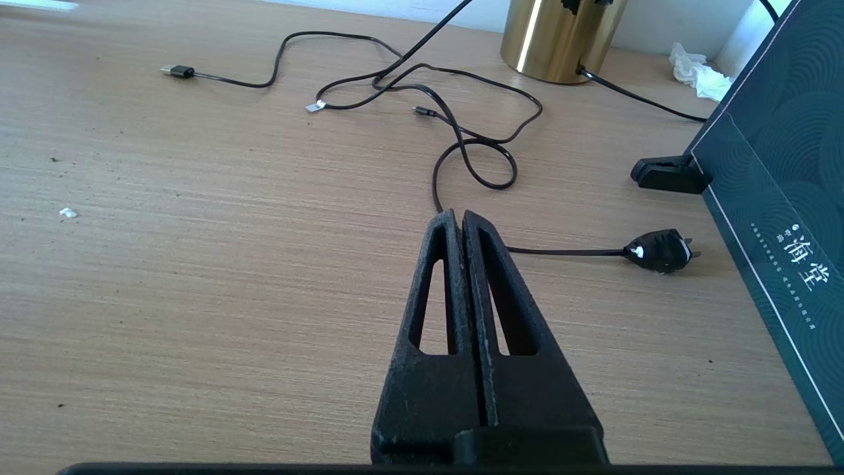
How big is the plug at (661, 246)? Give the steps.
Actual span ≈ 3.3 cm
Edges: (659, 231), (665, 272)
Span in the image = √((665 − 659)² + (272 − 231)²) = 41 px
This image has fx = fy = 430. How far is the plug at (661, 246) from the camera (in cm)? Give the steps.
Distance = focal length × actual span / span in the image = 430 × 3.3 / 41 = 34.6 cm
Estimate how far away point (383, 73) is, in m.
0.460
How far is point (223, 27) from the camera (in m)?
0.497
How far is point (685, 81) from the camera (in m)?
0.531
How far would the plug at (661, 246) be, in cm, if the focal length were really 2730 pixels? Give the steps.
Distance = focal length × actual span / span in the image = 2730 × 3.3 / 41 = 219.7 cm
